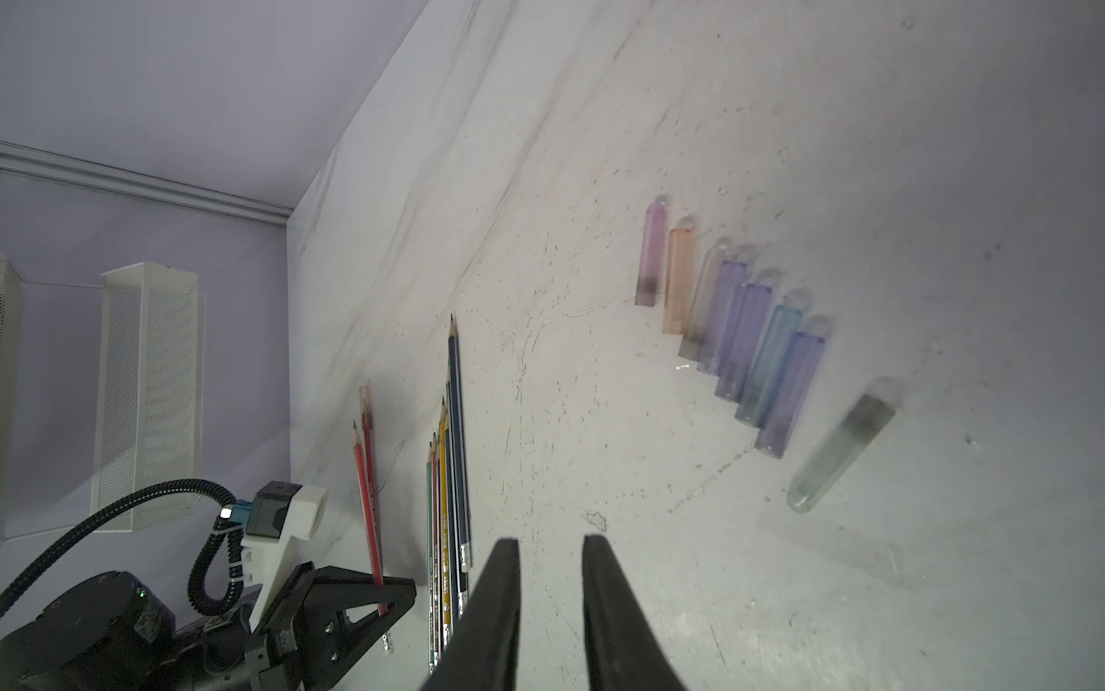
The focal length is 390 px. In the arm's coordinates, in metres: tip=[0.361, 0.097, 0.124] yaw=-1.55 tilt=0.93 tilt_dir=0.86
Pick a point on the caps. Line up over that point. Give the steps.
Caps: at (745, 334)
Going straight down, the gripper lands at: (721, 479)
Gap right in the picture ≈ 0.014 m
Gap up in the picture ≈ 0.059 m
Picture right, in the arm's axes = (cos(yaw), sin(yaw)) = (cos(-1.55), sin(-1.55)) = (0.021, -1.000)
Picture up, in the arm's axes = (-sin(yaw), cos(yaw)) = (1.000, 0.021)
Move = gap right * picture right + gap up * picture up = 0.014 * (0.021, -1.000) + 0.059 * (1.000, 0.021) = (0.059, -0.013) m
Goal = tip + move = (0.361, 0.097) + (0.059, -0.013) = (0.420, 0.084) m
Distance to move = sqrt(0.059^2 + (-0.013)^2) = 0.060 m
Already lined up (within 0.02 m)? 0.060 >= 0.02, so no
